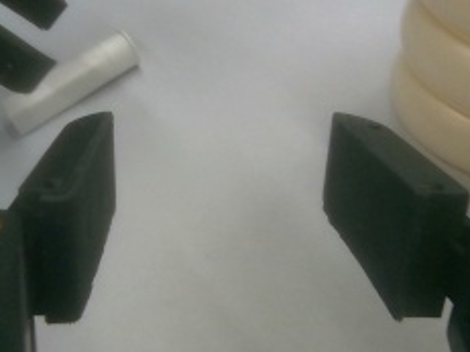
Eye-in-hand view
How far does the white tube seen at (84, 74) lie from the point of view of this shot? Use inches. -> Roughly 10.9 in.
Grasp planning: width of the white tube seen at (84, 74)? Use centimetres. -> Roughly 2.4 cm.
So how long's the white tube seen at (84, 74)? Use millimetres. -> Roughly 88 mm.
